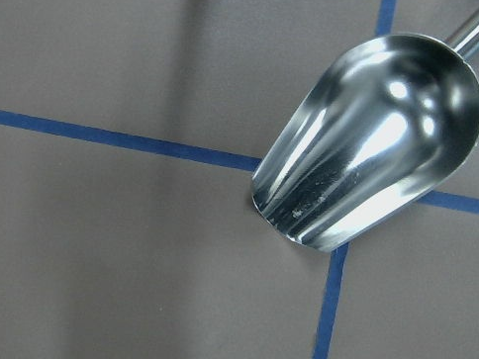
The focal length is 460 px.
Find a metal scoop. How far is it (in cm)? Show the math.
Pixel: (388, 124)
Opposite edges: (255, 204), (472, 69)
Span in pixels = sqrt((472 - 255)^2 + (204 - 69)^2) = 256 px
Actual span: about 14.9 cm
Distance = focal length * actual span / span in pixels = 460 * 14.9 / 256 = 26.8 cm
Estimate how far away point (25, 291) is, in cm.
32.6
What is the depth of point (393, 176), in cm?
28.5
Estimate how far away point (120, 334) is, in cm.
32.1
